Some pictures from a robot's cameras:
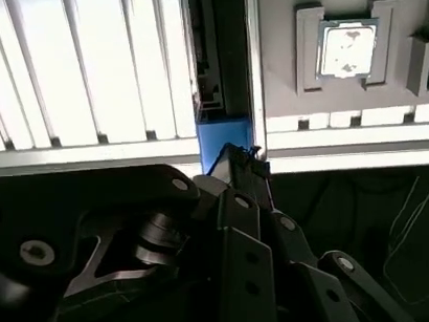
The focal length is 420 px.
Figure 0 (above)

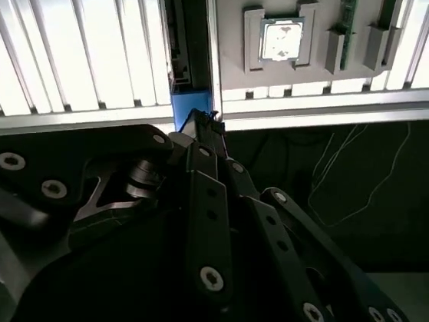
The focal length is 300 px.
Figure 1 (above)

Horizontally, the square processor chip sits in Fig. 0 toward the right.
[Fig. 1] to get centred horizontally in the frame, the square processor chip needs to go left.
